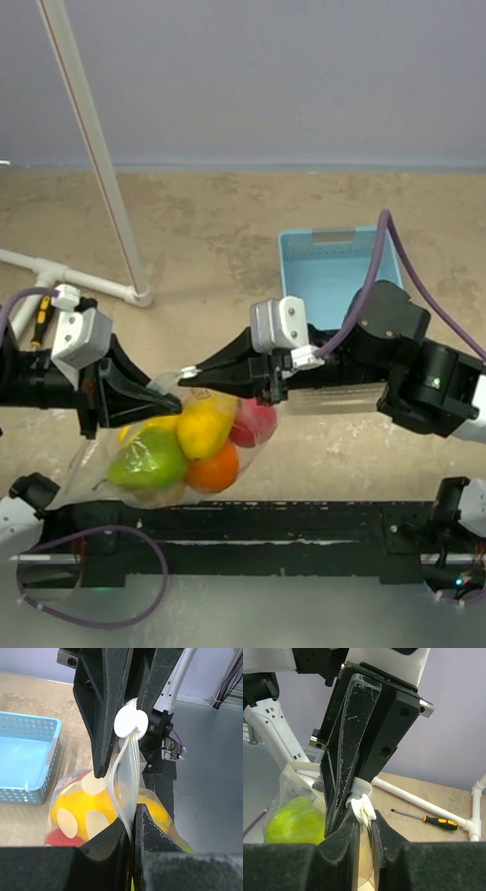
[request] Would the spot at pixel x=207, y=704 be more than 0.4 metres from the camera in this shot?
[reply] yes
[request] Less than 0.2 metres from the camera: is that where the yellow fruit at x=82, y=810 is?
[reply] yes
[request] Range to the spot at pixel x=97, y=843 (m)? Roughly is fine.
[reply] 0.08
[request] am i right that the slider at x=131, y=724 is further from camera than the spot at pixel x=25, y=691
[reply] no
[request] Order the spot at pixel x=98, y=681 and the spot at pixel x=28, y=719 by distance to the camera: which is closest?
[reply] spot at pixel x=98, y=681
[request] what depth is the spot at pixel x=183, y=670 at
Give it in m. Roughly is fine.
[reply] 0.47
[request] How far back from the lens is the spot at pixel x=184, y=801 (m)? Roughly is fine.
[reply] 0.55
